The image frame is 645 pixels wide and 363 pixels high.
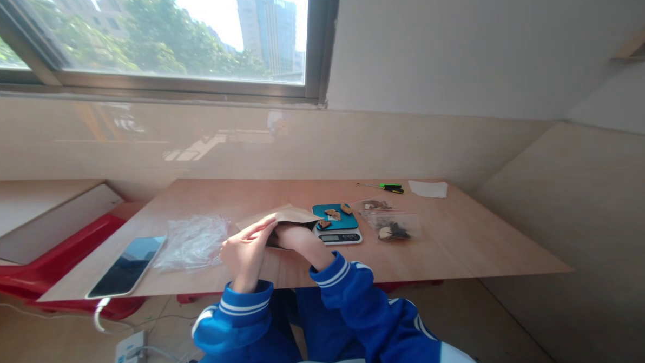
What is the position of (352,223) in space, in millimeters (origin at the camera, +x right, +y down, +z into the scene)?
(91, 172, 524)

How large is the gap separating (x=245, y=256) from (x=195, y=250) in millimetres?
269

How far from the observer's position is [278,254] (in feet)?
1.455

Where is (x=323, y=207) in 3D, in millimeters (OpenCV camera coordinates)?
(1, 117, 573)

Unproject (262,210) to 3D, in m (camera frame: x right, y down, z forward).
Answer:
(-0.205, 0.132, 0.572)

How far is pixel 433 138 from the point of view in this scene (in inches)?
31.44

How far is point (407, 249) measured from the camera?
0.488 metres

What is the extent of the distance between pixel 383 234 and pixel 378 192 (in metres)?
0.264

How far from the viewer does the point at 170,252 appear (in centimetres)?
38.9

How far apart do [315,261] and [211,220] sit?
0.401 meters

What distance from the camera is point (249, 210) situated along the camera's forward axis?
0.567 meters

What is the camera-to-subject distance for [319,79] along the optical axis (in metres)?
0.510

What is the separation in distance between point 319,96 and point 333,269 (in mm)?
603

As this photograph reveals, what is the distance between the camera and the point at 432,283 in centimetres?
97.4

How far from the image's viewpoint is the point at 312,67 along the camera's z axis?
0.488 m

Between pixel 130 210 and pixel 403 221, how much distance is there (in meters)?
1.161

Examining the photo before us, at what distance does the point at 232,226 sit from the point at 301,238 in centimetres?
31.5

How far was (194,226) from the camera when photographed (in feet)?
1.534
